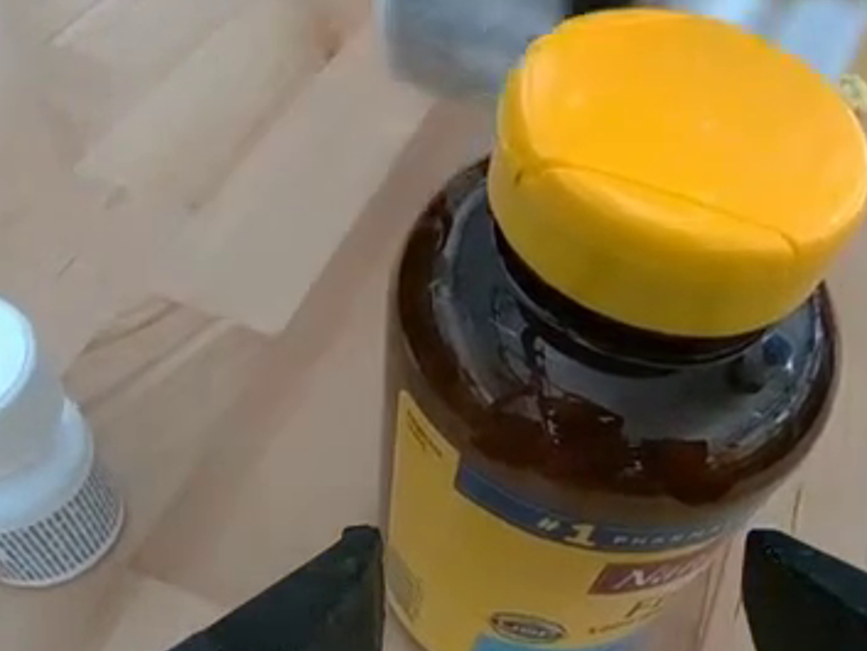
If the camera pans left, will the yellow cap at (684, 158) drift toward the middle of the frame?

No

If the camera swivels sideways, in which direction, left or right, does the yellow cap at (684, 158) get centred before it is lost?

Right

Once the picture is rotated 180 degrees, which would have the smaller top-origin y pixel value, the dark amber bottle at (612, 369) or the yellow cap at (684, 158)?

The dark amber bottle

